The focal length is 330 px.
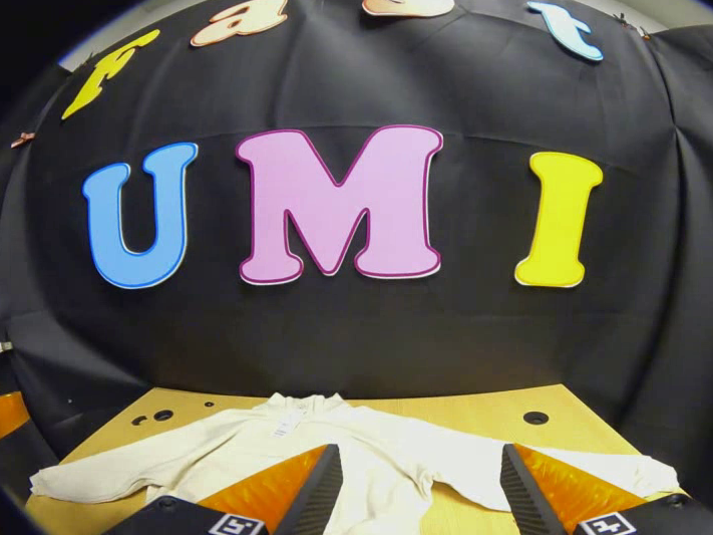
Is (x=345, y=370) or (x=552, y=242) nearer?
(x=552, y=242)

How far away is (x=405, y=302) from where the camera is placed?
588mm

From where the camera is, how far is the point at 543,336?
1.952 feet

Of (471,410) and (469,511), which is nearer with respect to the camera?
(469,511)

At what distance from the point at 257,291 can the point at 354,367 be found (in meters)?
0.27

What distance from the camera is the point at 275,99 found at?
20.55 inches

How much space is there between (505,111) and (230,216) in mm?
554

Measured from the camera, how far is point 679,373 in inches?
16.93

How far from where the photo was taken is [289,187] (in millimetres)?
542

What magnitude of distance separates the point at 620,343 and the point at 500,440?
1.423 ft

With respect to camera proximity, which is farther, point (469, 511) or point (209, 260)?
point (209, 260)

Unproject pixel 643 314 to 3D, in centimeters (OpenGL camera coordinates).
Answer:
(68.4, -10.3, -54.6)

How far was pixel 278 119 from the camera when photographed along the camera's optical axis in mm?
529

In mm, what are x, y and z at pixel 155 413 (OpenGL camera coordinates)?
(-513, -364, -604)

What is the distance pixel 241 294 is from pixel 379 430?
1.271 ft

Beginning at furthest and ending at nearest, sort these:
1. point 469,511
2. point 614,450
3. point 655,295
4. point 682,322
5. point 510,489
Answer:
point 655,295 → point 682,322 → point 614,450 → point 469,511 → point 510,489

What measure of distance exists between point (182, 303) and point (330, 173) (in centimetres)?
41.7

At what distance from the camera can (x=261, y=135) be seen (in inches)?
20.87

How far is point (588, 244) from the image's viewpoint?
1.771 ft

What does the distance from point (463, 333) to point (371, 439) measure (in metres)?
0.29

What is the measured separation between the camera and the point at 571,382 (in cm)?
63.0

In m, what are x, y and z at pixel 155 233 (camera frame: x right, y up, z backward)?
(-0.410, 0.092, -0.565)

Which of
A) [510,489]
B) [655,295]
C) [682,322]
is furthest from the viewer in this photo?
[655,295]
